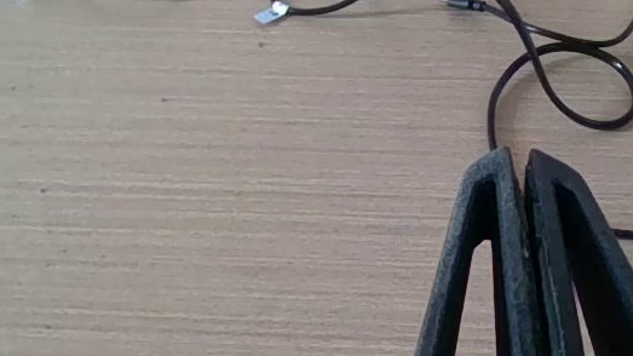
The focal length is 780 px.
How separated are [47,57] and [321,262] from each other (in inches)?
7.81

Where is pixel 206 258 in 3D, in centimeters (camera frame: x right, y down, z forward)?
(-4.1, 3.1, 31.6)

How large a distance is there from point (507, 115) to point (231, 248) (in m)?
0.140

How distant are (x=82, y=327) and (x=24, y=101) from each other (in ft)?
0.466

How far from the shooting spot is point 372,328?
0.927 feet

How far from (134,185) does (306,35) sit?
0.122 meters

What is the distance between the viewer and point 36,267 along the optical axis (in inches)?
12.71

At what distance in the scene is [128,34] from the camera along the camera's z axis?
1.400 ft

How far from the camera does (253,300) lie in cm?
29.8

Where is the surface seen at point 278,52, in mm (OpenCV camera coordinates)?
(-16, -63, 403)

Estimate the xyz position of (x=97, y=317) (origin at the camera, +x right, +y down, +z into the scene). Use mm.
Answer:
(-78, 51, 302)

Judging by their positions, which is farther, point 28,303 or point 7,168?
point 7,168

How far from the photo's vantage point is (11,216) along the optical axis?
0.345 m

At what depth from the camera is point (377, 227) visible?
0.316m

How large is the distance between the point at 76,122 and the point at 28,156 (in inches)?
1.04

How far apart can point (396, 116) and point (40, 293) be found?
0.539ft

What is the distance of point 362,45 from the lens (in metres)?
0.402

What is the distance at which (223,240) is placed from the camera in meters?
0.321

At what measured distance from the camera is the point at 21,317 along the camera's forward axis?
0.307 metres
